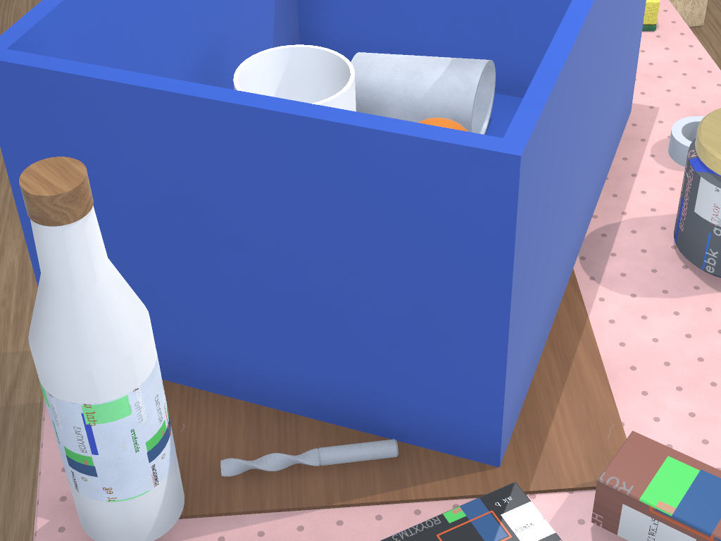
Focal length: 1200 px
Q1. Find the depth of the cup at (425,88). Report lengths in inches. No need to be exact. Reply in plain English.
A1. It's 36 inches away.

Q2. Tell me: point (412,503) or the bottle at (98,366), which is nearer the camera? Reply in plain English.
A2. I'd say the bottle at (98,366).

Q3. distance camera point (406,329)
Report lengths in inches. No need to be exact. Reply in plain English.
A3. About 26 inches.

